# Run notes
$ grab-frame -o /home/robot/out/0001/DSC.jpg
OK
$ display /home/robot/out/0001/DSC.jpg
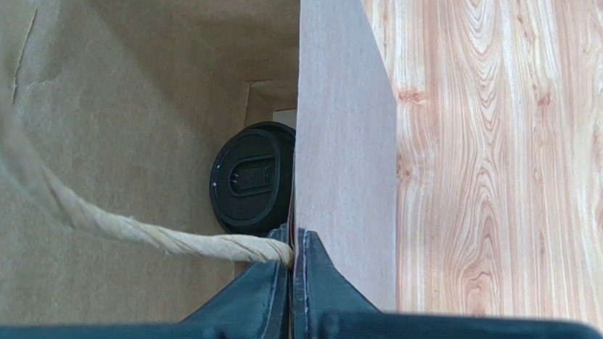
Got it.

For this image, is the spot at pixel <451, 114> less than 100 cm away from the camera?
yes
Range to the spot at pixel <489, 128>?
55 cm
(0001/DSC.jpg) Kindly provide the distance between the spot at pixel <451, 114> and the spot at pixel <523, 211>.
13 cm
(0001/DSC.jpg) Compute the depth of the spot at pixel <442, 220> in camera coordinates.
49 cm
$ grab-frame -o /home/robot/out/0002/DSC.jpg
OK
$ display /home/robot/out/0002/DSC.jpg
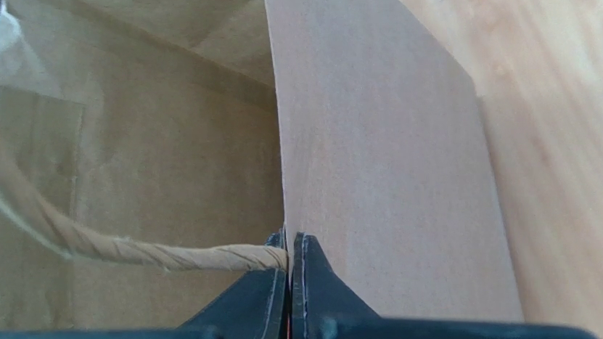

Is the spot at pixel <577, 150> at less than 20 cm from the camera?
no
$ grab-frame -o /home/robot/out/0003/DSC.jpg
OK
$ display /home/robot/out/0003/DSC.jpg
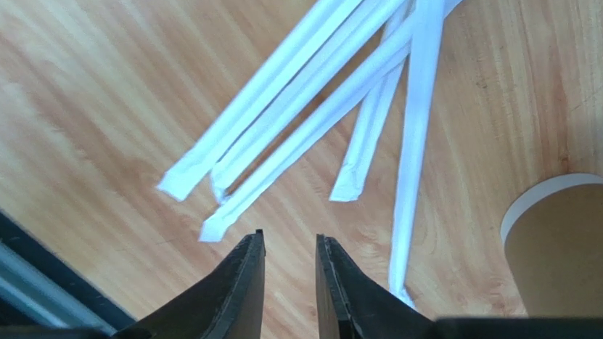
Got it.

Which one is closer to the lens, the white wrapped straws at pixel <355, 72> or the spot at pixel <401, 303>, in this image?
the spot at pixel <401, 303>
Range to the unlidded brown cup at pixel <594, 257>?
20 cm
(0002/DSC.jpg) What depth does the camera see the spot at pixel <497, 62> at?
43 cm
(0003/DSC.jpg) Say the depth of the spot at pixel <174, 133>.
21 cm
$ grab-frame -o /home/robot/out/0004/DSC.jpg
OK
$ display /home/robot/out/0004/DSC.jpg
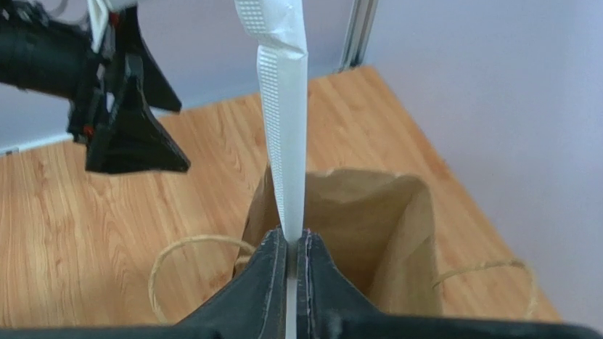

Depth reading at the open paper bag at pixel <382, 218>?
43 cm
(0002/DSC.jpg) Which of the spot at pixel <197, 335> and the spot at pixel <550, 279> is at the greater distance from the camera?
the spot at pixel <550, 279>
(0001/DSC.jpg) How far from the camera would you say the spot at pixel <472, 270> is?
48 cm
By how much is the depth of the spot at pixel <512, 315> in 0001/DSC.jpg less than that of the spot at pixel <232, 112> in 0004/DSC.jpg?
35 cm
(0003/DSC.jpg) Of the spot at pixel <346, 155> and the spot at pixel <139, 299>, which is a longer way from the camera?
the spot at pixel <139, 299>
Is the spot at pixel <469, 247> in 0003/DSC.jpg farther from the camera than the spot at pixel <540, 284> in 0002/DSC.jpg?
no
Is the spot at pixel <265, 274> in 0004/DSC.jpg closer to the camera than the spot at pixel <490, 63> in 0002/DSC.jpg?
yes
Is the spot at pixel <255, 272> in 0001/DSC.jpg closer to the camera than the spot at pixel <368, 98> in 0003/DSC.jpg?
yes
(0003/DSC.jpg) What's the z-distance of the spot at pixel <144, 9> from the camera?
18 cm
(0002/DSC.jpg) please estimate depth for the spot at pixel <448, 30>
45 cm
